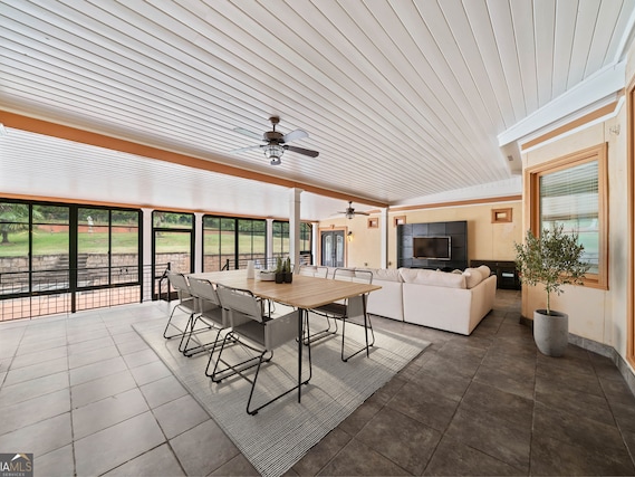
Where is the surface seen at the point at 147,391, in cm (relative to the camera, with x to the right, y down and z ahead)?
(-148, 133, 223)

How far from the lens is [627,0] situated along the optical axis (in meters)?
1.66

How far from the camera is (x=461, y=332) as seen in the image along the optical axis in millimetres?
3439

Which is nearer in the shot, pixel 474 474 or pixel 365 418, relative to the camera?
pixel 474 474

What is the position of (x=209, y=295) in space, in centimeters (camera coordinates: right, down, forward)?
(-114, 59, 268)

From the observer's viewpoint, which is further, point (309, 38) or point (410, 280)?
point (410, 280)

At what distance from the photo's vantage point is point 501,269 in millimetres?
6713

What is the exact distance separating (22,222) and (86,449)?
6.94m

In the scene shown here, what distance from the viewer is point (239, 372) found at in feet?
7.63

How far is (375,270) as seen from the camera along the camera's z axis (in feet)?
14.2

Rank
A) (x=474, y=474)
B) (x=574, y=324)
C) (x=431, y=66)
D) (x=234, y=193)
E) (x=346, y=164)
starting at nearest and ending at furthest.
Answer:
(x=474, y=474) < (x=431, y=66) < (x=574, y=324) < (x=346, y=164) < (x=234, y=193)

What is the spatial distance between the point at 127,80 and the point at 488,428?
12.6 ft

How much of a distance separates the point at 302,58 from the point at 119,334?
4.20m

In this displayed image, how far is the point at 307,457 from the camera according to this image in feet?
5.01

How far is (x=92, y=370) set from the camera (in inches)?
103

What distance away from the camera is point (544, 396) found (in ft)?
6.83

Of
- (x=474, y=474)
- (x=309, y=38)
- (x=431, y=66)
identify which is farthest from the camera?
(x=431, y=66)

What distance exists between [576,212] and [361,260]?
294 inches

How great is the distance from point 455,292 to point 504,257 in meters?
4.59

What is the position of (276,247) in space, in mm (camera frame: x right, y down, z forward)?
(-1783, 374, 11013)

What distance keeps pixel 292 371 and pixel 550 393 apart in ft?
7.32

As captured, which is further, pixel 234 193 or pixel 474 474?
pixel 234 193

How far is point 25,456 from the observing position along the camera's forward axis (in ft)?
5.09
